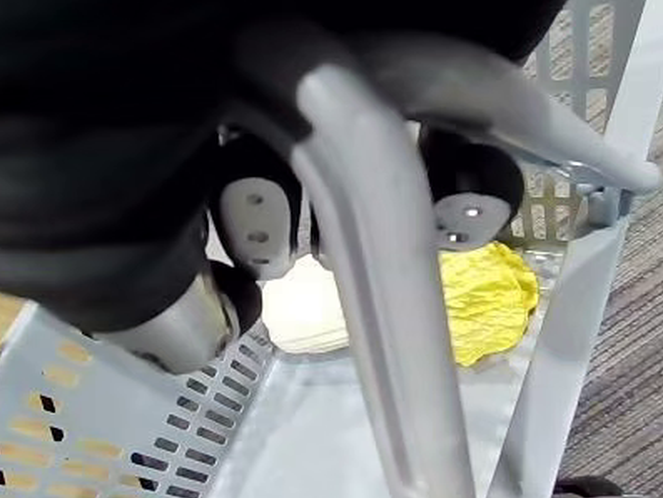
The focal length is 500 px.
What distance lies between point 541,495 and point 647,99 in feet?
0.464

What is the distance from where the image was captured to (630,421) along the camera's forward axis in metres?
0.542

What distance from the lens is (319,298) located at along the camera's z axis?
13.96 inches

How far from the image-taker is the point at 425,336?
0.066 meters

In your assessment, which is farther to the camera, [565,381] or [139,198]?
[565,381]

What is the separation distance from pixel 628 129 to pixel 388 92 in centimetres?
16.0

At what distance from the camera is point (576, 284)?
18.7 centimetres

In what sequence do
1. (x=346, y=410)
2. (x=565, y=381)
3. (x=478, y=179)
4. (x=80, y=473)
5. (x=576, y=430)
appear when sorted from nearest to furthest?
(x=478, y=179) → (x=565, y=381) → (x=80, y=473) → (x=346, y=410) → (x=576, y=430)

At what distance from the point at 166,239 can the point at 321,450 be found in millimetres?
303

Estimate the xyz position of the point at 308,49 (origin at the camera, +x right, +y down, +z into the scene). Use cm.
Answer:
(-0.3, -2.2, 5.6)

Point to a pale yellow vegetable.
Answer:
(488, 299)

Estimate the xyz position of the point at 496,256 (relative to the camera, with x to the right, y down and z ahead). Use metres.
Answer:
(0.087, 0.005, 0.286)

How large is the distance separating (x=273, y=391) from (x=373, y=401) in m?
0.315

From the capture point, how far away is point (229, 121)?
0.062 meters

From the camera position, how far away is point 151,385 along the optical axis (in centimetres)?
30.2

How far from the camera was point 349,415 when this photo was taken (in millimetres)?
339

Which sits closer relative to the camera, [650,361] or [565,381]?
[565,381]

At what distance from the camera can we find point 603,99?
260 millimetres
